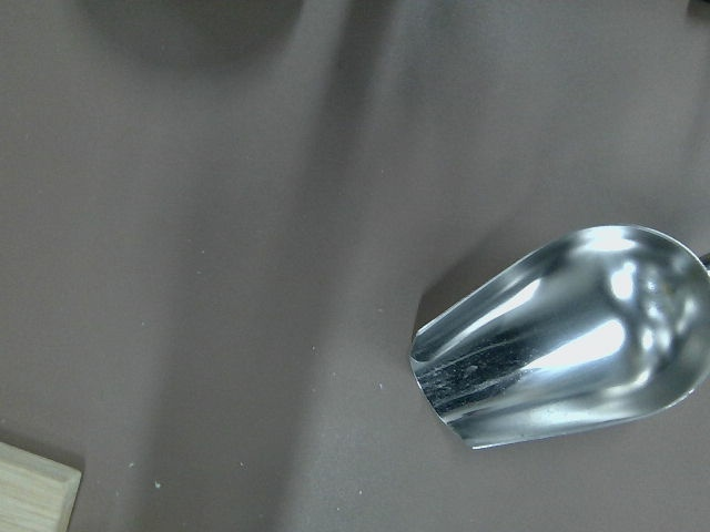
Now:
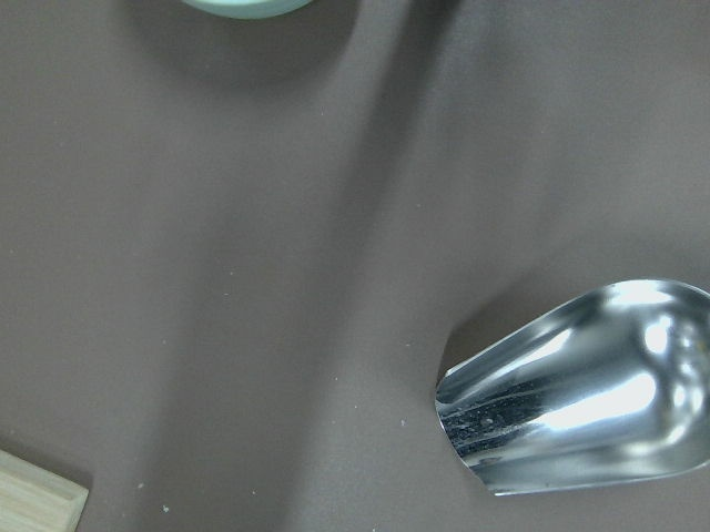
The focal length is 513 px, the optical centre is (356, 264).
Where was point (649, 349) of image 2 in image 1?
[616, 296]
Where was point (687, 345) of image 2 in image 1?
[652, 289]
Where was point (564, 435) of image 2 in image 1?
[538, 385]
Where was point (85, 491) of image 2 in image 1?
[78, 473]
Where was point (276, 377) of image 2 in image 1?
[255, 350]
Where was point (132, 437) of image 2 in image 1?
[119, 418]
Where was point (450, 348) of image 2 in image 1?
[423, 310]
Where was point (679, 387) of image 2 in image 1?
[647, 331]
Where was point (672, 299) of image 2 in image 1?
[636, 245]
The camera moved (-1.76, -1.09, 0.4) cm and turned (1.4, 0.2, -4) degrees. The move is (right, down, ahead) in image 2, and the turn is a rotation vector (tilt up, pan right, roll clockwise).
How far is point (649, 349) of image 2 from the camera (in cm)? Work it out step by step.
Match in image 1: (616, 296)
Lens distortion: small
Corrected for the turn = (616, 296) rotated by (-1.4, -0.2, 4) degrees = (611, 327)
Parallax in x = 611 - 649 = -38 px
Pixels from centre = 611 - 356 = 255 px
Depth = (focal length · move right - pixels from centre · move ahead) / parallax = (513 · (-1.76) - 255 · 0.4) / (-38) = (-902.88 - 102) / (-38) = -1004.88 / (-38) = 26.4 cm
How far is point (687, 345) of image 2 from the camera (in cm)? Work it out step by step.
Match in image 1: (652, 289)
Lens distortion: small
Corrected for the turn = (652, 289) rotated by (-1.4, -0.2, 4) degrees = (647, 322)
Parallax in x = 647 - 687 = -40 px
Pixels from centre = 647 - 356 = 291 px
Depth = (focal length · move right - pixels from centre · move ahead) / parallax = (513 · (-1.76) - 291 · 0.4) / (-40) = (-902.88 - 116.4) / (-40) = -1019.28 / (-40) = 25.5 cm
